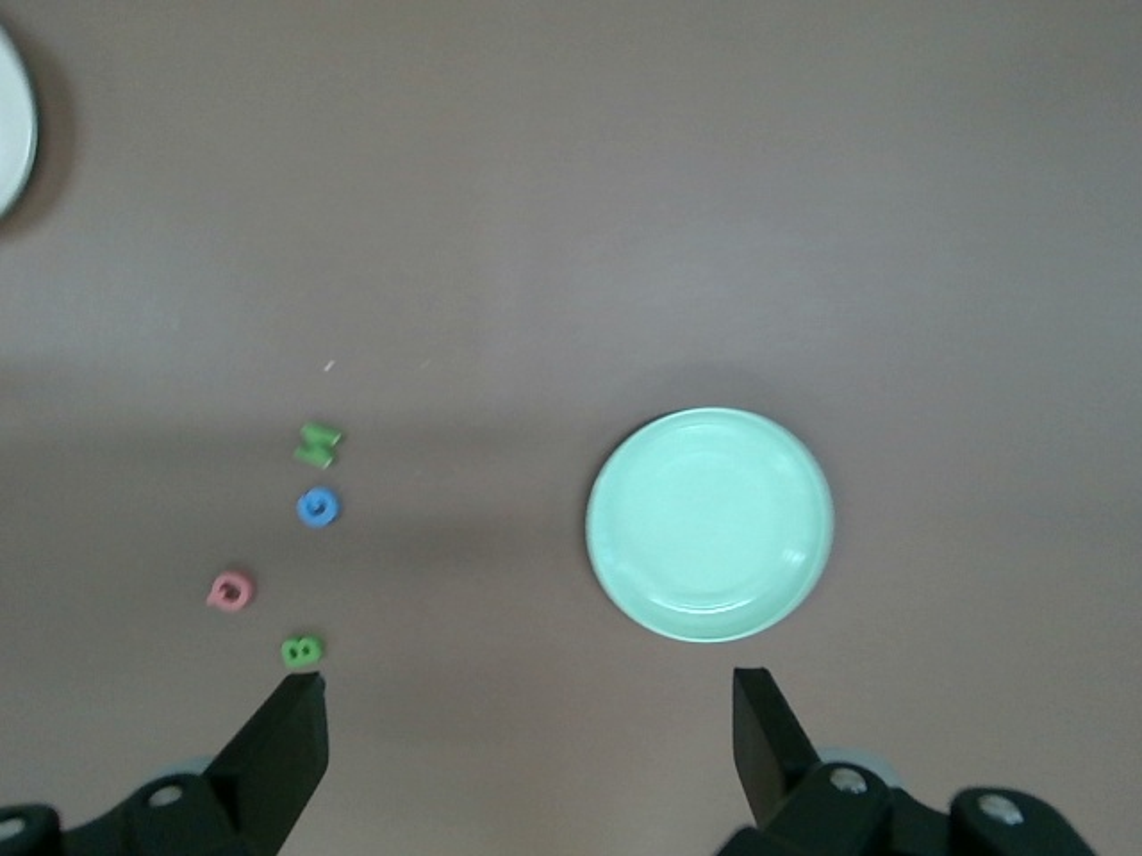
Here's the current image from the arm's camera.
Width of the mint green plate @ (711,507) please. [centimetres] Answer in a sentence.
Edge to edge, the mint green plate @ (711,507) spans 20.0 cm.
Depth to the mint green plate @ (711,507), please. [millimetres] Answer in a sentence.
The range from the camera to the mint green plate @ (711,507) is 583 mm.
